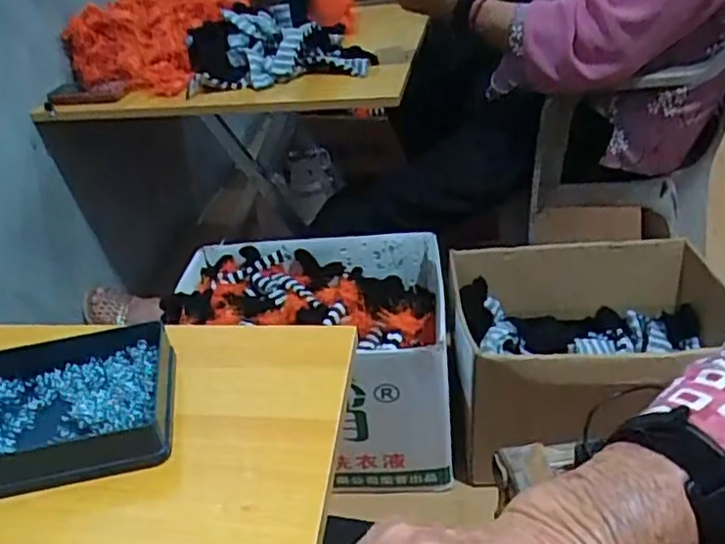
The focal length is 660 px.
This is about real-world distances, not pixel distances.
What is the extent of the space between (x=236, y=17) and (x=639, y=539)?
3.269ft

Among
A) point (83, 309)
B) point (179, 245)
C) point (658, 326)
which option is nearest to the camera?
point (658, 326)

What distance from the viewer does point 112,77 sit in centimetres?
108.7

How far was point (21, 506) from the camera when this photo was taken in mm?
378

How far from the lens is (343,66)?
1043 mm

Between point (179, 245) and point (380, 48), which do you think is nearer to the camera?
point (380, 48)

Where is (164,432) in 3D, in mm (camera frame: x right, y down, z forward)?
(-122, 99, 400)

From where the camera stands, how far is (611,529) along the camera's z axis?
27.4 centimetres

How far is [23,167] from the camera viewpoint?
1002mm

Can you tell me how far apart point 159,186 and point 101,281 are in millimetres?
375

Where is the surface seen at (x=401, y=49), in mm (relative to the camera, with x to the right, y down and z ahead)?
(65, -375, 1119)

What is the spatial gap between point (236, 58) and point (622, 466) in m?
0.905

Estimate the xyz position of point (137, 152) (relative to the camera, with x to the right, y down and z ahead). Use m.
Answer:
(-0.472, -0.251, 1.361)

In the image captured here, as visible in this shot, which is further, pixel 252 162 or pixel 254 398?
pixel 252 162

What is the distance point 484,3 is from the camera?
0.932 meters

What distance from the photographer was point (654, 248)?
1054mm

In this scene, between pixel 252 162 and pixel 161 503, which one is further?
pixel 252 162

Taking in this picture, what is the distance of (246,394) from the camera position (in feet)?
1.446

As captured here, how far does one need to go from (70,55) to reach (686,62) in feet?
3.100

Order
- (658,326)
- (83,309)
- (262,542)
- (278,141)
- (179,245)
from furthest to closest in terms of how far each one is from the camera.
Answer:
(179,245), (278,141), (83,309), (658,326), (262,542)

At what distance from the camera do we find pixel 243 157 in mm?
1191

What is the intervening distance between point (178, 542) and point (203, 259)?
74.6 cm
